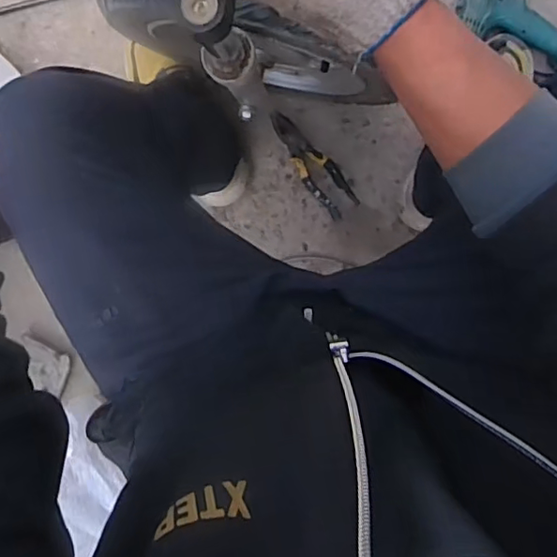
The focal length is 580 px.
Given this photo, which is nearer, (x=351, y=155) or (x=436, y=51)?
(x=436, y=51)

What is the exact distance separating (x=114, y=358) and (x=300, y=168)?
49.1 cm

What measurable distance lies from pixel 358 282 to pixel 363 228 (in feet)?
1.413

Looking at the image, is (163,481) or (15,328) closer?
(163,481)

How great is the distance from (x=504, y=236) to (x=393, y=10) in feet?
0.510

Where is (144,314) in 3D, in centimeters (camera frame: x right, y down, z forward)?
(-11.4, 3.1, 49.8)

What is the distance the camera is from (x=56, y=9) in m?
0.898

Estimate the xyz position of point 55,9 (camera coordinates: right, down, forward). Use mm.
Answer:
(-344, -415, 899)

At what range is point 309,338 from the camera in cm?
50.9

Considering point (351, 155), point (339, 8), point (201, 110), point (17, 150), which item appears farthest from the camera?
point (351, 155)

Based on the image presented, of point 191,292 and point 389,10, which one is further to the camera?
point 191,292

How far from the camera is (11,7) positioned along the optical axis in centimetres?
90.1

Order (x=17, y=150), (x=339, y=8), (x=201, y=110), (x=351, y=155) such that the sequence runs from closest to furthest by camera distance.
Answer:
(x=339, y=8)
(x=17, y=150)
(x=201, y=110)
(x=351, y=155)

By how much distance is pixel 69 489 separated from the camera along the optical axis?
0.905 metres

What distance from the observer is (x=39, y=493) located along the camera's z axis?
273 mm

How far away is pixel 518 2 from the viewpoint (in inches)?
32.30

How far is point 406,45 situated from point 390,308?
21.7cm

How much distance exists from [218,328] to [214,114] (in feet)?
1.113

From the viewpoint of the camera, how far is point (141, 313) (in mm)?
497

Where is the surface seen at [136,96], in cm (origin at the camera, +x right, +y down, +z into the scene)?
(-12.7, -16.2, 51.8)

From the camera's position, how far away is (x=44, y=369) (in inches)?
40.23

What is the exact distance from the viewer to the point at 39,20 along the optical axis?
2.971 feet

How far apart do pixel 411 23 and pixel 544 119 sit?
0.095 m
